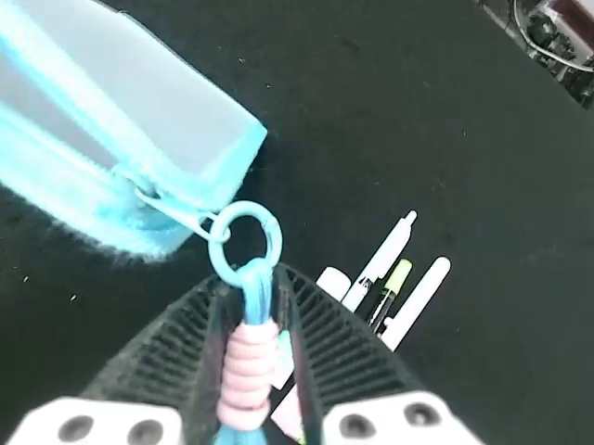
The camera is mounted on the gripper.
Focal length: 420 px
How far back from the lens is the point at (370, 156)?
approx. 0.316 m

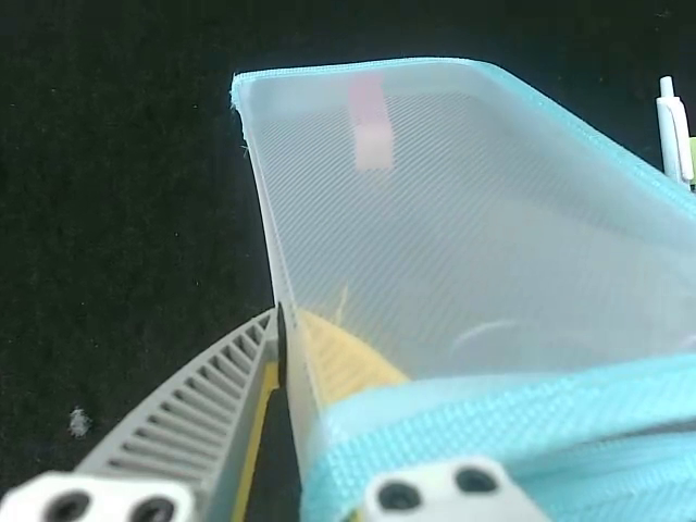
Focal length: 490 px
How far back from the lens is the point at (672, 49)?
approx. 0.252 m

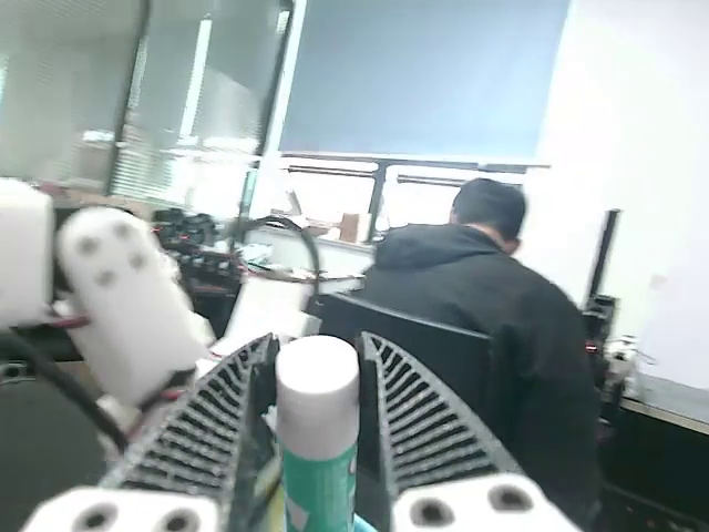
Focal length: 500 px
How far back from the lens is the point at (256, 123)?
approx. 3.243 m

